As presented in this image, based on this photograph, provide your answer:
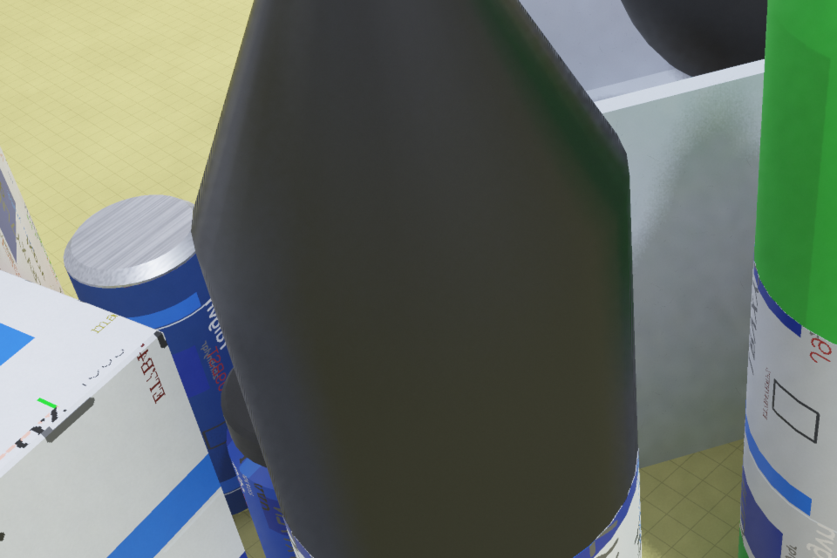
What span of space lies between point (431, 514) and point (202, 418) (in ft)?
0.739

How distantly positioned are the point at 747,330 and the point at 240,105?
0.281 meters

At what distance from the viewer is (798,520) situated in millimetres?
332

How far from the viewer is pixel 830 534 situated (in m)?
0.324

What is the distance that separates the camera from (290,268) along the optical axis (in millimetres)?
196

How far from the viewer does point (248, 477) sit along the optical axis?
37.4 cm

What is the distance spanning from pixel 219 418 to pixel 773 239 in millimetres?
232

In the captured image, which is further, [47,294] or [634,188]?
[634,188]

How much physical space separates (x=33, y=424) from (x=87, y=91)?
0.628 m

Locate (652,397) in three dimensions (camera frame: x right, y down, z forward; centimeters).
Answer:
(9.1, 4.6, 43.8)

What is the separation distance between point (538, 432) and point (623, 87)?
510 mm

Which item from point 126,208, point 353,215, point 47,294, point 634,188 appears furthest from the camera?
point 126,208

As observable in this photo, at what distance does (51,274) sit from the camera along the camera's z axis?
560 mm

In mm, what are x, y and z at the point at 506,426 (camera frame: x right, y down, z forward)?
(17, 28, 212)

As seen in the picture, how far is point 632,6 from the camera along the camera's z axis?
0.475 metres

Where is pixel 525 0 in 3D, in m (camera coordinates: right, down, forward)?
(0.061, -0.160, 0.651)

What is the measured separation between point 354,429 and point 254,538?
26.8 centimetres

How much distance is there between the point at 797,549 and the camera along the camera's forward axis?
339 mm

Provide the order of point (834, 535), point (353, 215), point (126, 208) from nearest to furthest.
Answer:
point (353, 215)
point (834, 535)
point (126, 208)

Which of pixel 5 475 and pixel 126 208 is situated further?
pixel 126 208

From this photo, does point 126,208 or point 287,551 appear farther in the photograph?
point 126,208

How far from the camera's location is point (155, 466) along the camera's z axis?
239 millimetres

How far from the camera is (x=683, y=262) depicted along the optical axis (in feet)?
1.316
